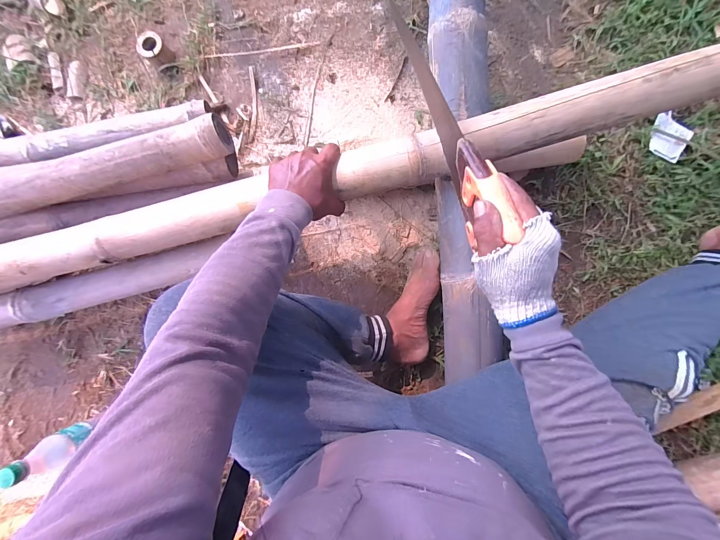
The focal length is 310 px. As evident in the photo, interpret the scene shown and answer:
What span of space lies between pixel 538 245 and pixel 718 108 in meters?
0.759

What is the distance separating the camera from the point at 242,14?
783 mm

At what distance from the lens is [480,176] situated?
1.127 feet

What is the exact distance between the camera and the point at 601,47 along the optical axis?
0.692 m

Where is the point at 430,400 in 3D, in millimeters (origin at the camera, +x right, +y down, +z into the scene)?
(102, 187, 447)

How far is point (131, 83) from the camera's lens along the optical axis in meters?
0.816

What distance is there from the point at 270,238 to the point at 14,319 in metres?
0.603

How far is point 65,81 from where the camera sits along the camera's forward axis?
82.6 centimetres

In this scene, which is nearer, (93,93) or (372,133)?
(372,133)

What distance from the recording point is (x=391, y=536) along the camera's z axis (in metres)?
0.216

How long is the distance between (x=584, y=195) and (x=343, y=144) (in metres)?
0.516

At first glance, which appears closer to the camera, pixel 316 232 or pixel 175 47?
pixel 316 232

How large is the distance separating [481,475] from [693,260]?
63.5cm

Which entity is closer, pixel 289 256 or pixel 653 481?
pixel 653 481

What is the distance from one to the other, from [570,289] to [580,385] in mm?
412

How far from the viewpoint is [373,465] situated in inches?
12.15

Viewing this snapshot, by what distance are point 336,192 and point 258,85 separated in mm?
492

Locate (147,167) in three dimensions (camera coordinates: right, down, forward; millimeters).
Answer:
(-347, -168, 511)

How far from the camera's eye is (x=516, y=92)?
0.693m

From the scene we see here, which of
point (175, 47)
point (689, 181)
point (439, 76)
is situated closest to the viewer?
point (439, 76)

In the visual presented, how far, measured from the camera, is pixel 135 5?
838 millimetres

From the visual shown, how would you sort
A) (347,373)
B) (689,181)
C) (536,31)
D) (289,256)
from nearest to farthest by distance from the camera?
(289,256)
(347,373)
(689,181)
(536,31)

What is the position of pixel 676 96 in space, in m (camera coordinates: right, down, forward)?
(0.459, -0.253, 0.453)
